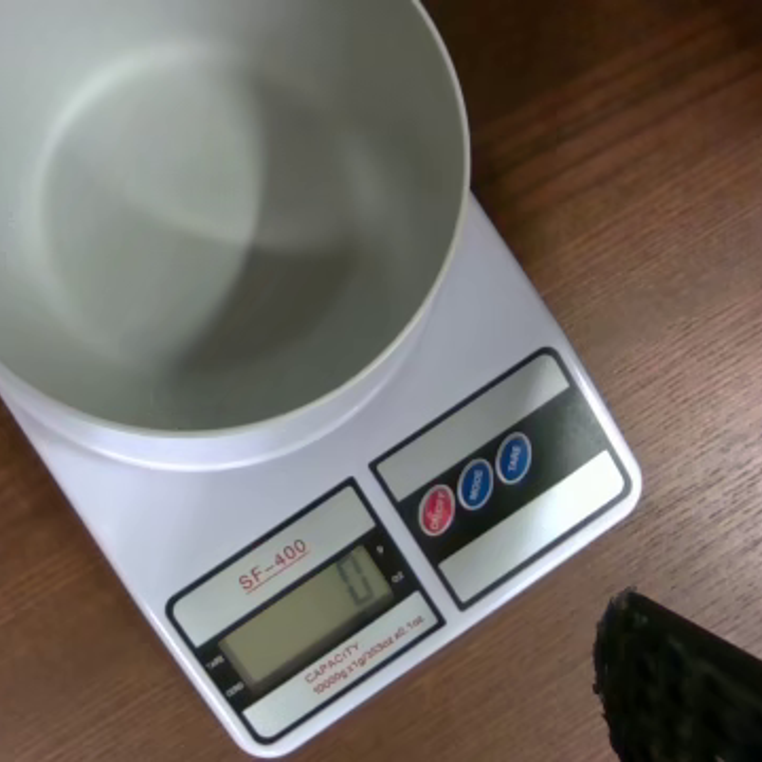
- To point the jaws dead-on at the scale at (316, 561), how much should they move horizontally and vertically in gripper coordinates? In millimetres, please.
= 9 right / 67 down
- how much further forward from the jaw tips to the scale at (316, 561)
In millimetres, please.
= 91
